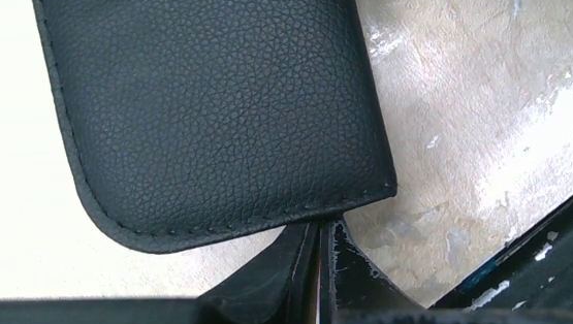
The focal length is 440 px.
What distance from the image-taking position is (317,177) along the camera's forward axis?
0.12 meters

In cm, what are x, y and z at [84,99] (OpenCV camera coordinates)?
(-5.7, -1.8, 13.4)

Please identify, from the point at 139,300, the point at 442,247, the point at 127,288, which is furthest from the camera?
the point at 127,288

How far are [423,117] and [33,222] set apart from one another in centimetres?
14.8

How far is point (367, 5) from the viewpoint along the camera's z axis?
141mm

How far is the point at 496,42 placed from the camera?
13.3cm

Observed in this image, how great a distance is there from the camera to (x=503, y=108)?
135 mm

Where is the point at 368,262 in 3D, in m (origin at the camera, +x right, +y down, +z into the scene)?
(0.018, 0.022, 0.094)

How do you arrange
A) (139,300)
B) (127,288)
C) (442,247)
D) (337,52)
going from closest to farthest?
(139,300) < (337,52) < (442,247) < (127,288)

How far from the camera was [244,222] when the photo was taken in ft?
0.42

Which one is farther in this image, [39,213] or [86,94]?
[39,213]

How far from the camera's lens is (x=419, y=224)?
0.15 m

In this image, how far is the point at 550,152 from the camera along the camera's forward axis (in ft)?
0.44

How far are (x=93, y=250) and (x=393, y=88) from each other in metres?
0.12

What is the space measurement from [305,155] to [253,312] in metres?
0.06

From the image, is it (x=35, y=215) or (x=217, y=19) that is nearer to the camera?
(x=217, y=19)

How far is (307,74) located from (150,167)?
5.2cm

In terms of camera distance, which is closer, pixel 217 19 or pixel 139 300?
pixel 139 300

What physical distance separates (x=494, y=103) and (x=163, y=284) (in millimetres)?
132

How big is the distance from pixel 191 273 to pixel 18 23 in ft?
0.36

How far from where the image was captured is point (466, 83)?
0.14 m

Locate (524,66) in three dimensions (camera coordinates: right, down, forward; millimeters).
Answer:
(76, -31, 132)

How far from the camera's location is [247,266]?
0.10 m
